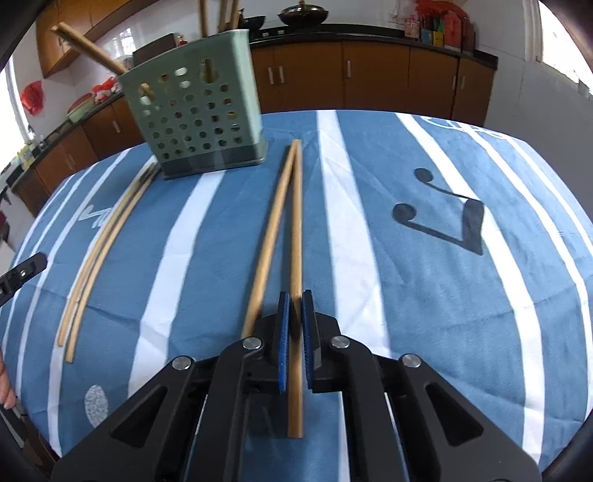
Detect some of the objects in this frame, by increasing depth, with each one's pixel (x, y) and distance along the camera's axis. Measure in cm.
1. green plastic utensil holder: [195, 105], 17.4 cm
2. brown wooden cabinet: [432, 82], 99.2 cm
3. brown wooden cabinet: [376, 75], 102.2 cm
4. brown wooden cabinet: [267, 78], 104.9 cm
5. brown wooden cabinet: [310, 76], 105.2 cm

